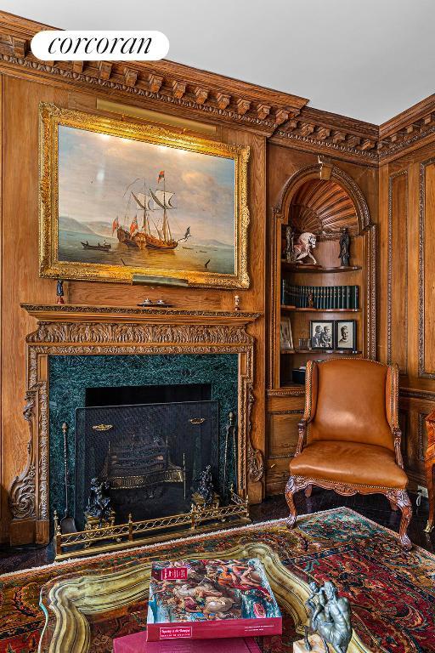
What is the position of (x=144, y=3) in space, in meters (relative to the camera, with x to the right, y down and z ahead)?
(-0.42, -1.83, 2.38)

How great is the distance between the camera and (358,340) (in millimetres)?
3961

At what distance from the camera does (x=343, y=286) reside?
3.97 m

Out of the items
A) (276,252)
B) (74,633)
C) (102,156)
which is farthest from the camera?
(276,252)

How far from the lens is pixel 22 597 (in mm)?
2055

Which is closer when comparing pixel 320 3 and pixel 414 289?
pixel 320 3

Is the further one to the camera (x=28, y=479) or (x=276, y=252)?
(x=276, y=252)

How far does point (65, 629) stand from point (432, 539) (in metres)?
2.36

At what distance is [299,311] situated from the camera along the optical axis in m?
3.97

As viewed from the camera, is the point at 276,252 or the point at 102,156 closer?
the point at 102,156

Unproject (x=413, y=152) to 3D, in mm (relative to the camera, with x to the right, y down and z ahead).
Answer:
(1720, -1526, 3680)

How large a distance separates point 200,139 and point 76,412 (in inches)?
85.8

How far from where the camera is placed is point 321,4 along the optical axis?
2.39 metres

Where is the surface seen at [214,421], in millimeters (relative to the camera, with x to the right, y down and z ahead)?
(-23, 719, 3180)

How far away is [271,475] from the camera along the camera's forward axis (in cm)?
344

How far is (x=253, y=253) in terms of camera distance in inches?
133

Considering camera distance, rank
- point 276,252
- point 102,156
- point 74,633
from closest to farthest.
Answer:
point 74,633 < point 102,156 < point 276,252

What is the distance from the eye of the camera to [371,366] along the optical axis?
10.7ft

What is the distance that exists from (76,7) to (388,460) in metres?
3.30

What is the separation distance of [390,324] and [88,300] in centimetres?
270

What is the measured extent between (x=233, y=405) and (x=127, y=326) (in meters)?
1.02

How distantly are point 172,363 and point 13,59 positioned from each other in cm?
221

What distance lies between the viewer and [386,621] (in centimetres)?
182
